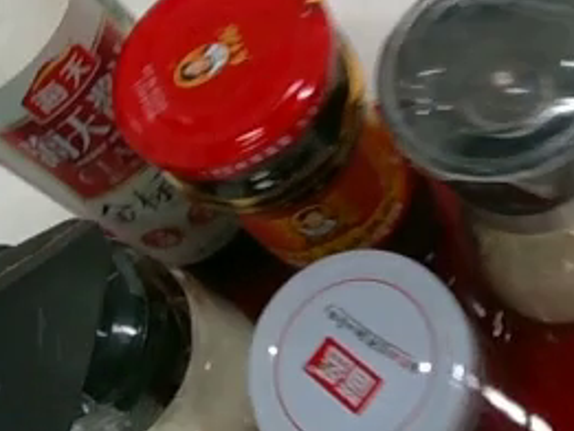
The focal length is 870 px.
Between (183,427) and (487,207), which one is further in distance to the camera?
(183,427)

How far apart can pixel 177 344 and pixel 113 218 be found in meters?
0.067

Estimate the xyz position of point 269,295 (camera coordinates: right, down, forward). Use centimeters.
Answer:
(-0.6, 3.2, 35.6)

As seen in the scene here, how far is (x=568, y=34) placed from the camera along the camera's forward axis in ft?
0.653

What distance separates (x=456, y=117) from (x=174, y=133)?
0.246ft

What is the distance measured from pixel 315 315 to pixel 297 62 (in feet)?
0.225

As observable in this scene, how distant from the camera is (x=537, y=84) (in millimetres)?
199

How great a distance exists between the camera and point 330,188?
0.256m

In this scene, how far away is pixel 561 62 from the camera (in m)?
0.198

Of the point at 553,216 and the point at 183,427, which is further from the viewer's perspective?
the point at 183,427

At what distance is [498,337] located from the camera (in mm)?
313

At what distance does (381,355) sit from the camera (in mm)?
228

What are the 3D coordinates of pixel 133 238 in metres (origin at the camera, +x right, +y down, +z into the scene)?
(-0.054, 0.008, 0.319)

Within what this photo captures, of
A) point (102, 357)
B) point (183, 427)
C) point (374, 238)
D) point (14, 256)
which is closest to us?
point (14, 256)

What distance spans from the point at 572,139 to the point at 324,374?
9.0 cm

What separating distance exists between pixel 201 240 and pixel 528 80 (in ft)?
0.539

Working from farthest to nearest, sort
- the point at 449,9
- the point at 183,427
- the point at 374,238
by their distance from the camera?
1. the point at 374,238
2. the point at 183,427
3. the point at 449,9

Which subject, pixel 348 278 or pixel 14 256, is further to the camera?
pixel 348 278

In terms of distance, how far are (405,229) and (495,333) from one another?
0.051 m

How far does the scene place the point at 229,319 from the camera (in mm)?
295

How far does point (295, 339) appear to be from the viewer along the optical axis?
0.239 metres

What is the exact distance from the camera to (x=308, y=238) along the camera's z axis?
27.8cm

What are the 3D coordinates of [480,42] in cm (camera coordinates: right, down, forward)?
(4.8, -4.3, 20.9)
